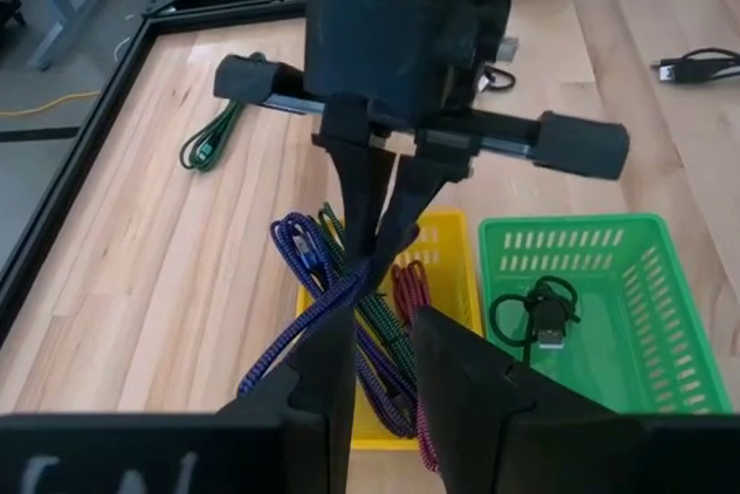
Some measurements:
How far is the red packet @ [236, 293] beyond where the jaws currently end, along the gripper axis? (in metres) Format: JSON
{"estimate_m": null}
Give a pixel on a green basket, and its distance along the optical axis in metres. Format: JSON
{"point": [644, 254], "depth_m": 0.28}
